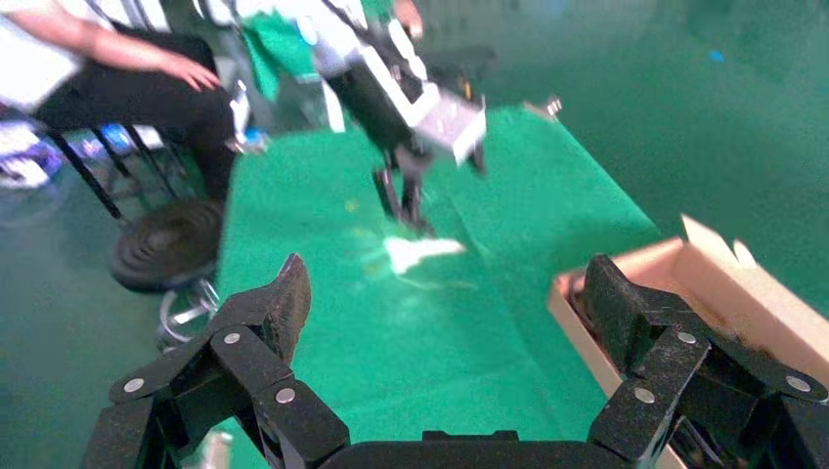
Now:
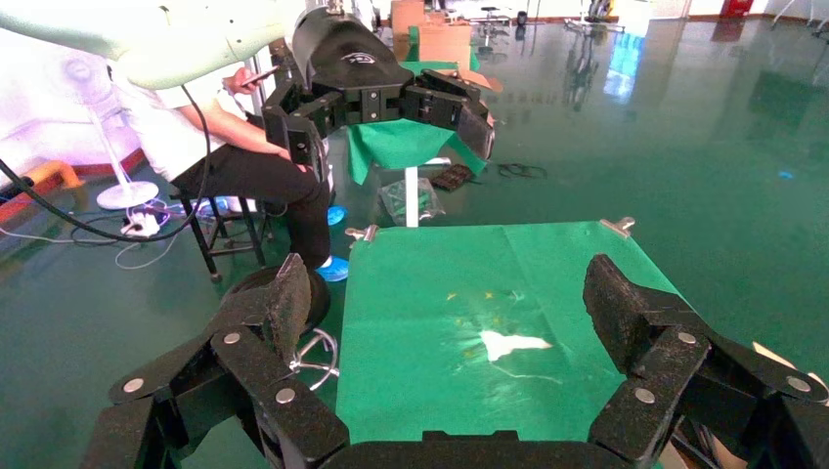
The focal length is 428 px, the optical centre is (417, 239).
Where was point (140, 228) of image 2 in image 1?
[21, 177]
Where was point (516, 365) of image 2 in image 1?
[426, 275]
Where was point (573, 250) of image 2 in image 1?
[495, 143]
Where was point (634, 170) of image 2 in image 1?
[571, 64]
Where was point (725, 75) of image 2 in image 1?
out of view
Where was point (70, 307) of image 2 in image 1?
out of view
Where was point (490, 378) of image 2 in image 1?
[396, 293]
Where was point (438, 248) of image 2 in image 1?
[339, 153]
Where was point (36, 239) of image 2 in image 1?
out of view
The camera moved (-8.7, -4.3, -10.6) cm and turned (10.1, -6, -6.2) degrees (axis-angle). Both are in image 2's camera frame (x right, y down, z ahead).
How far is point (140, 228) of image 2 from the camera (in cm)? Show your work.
In image 1: (21, 177)
Lens distortion: small
Without the rotation = (21, 177) rotated by (-10.1, 6, 6.2) degrees = (107, 219)
Disparity in x = 107 - 140 = -33 px
Pixels from centre = 107 - 417 = -310 px
Depth = (focal length × move right - pixels from centre × move ahead) / disparity = (428 × (-8.7) - (-310) × (-10.6)) / (-33) = (-3723.6 - 3286) / (-33) = -7009.6 / (-33) = 212.4 cm
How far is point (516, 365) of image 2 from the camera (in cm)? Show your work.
In image 1: (426, 275)
Lens distortion: small
Without the rotation = (426, 275) rotated by (-10.1, 6, 6.2) degrees = (464, 357)
Disparity in x = 464 - 516 = -52 px
Pixels from centre = 464 - 417 = 47 px
Depth = (focal length × move right - pixels from centre × move ahead) / disparity = (428 × (-8.7) - 47 × (-10.6)) / (-52) = (-3723.6 - (-498.2)) / (-52) = -3225.4 / (-52) = 62.0 cm
